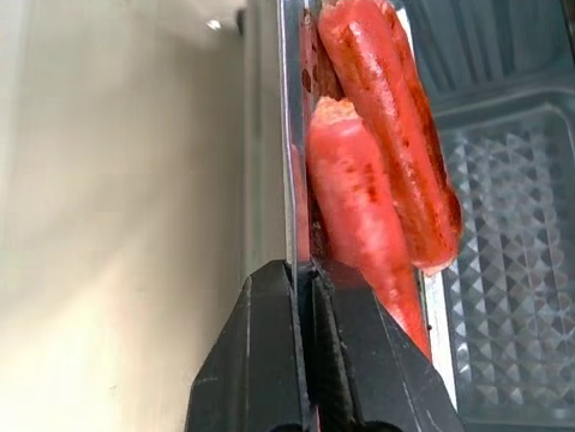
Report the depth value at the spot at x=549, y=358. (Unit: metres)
0.249 metres.
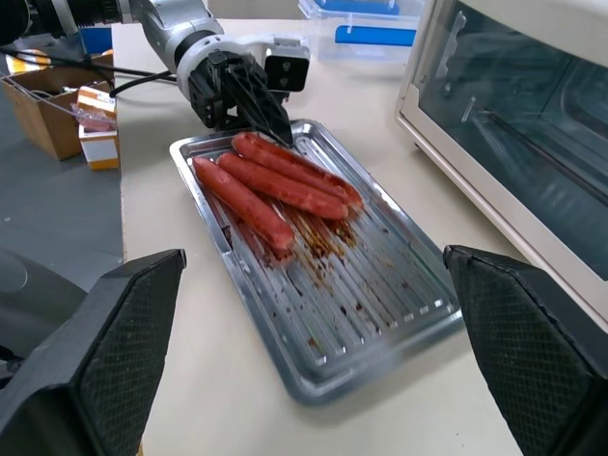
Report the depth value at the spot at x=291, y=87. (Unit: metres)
0.370 metres.
